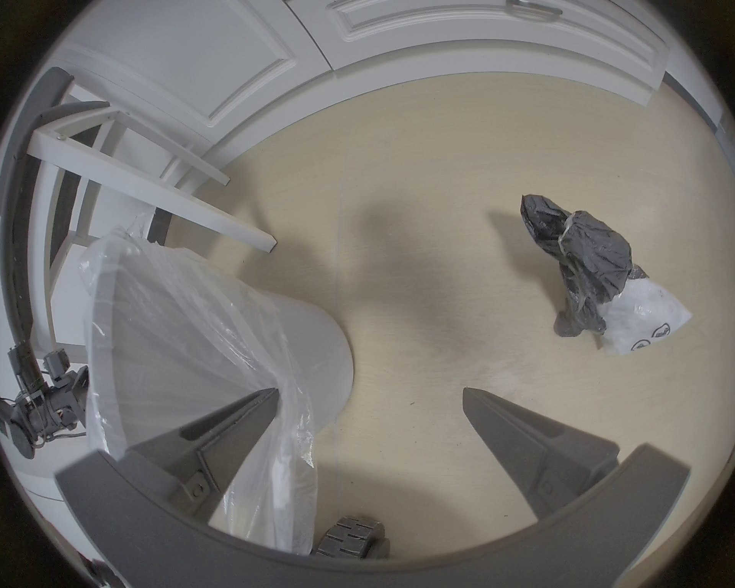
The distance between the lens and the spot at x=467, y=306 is 210 millimetres.
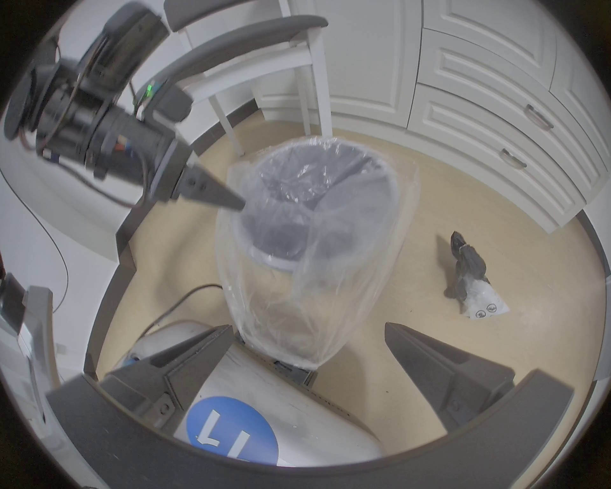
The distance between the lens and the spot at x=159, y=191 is 94 millimetres.
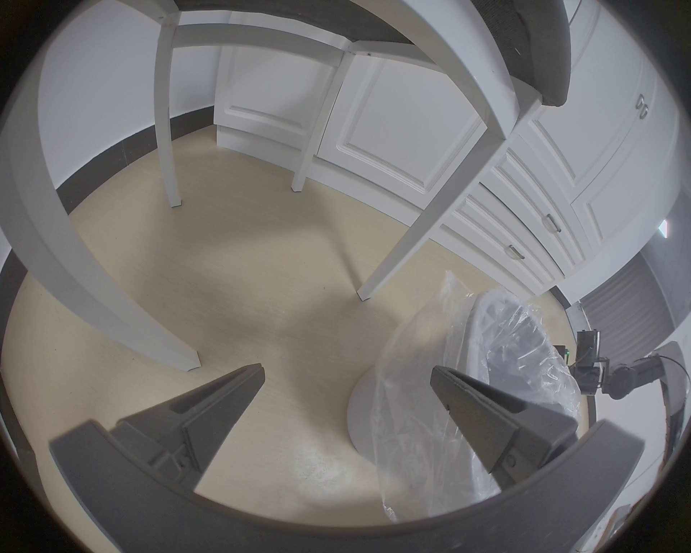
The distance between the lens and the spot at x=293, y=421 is 221 millimetres.
